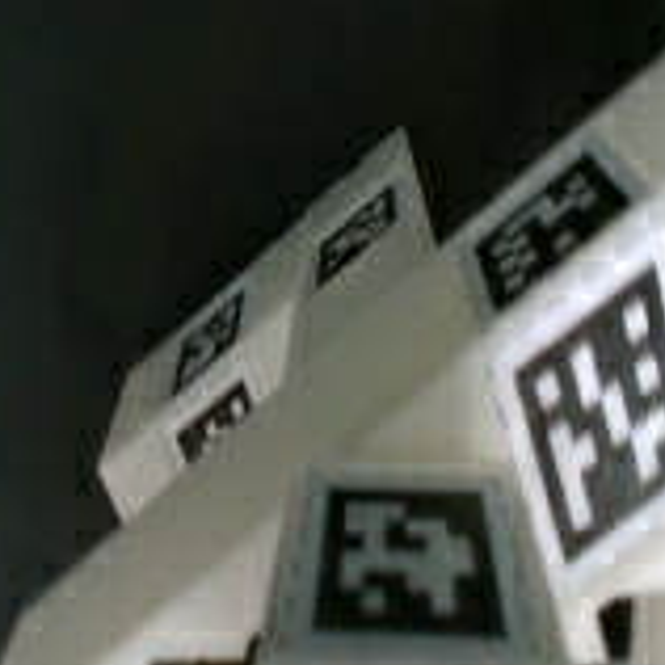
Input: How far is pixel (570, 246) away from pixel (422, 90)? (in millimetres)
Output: 97
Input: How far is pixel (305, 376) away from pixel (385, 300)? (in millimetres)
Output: 16
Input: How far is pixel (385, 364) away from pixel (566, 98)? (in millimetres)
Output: 104
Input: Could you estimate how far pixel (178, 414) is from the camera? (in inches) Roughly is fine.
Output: 7
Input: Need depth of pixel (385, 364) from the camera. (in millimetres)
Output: 102
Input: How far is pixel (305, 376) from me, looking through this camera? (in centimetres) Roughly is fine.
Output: 12
